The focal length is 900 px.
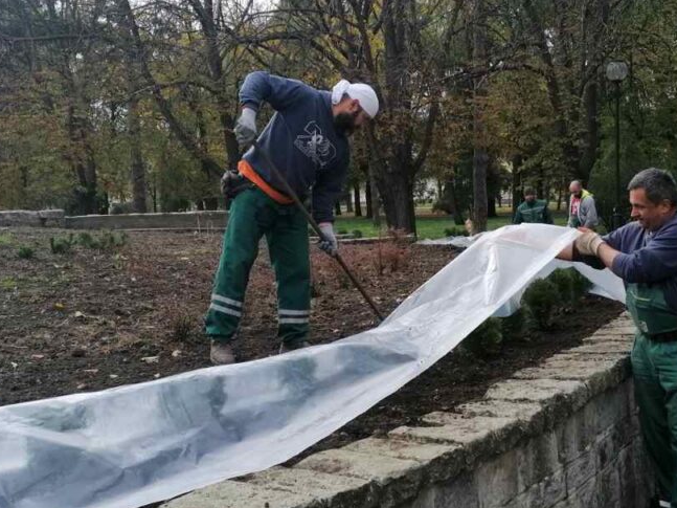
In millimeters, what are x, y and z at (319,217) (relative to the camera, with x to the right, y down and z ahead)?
(-101, -204, 5091)

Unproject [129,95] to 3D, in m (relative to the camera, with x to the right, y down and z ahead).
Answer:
(-4.08, -3.10, 18.25)

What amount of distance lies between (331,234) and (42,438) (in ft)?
9.26

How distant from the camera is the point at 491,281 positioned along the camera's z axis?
4315mm

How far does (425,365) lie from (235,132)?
1.65m

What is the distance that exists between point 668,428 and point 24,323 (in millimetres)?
4041

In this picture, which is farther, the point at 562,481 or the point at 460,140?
the point at 460,140

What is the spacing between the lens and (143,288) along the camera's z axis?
756 cm

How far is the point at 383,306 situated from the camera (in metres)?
6.77

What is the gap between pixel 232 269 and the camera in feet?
15.0

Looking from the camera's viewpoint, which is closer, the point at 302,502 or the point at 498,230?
the point at 302,502

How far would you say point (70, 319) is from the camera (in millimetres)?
6009

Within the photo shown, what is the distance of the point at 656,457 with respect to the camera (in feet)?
12.8

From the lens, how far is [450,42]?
18170 mm

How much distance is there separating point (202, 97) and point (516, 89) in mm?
6961

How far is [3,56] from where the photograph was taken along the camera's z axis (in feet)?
75.0

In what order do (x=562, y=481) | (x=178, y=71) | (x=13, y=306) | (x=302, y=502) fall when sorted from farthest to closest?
(x=178, y=71) → (x=13, y=306) → (x=562, y=481) → (x=302, y=502)

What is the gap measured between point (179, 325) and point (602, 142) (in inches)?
954

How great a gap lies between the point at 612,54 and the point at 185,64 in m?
8.69

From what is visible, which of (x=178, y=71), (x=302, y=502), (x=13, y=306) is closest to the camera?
(x=302, y=502)

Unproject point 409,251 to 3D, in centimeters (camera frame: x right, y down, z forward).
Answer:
(92, -3, 1152)

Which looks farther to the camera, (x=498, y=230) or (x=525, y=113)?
(x=525, y=113)

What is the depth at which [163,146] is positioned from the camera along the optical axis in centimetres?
2606
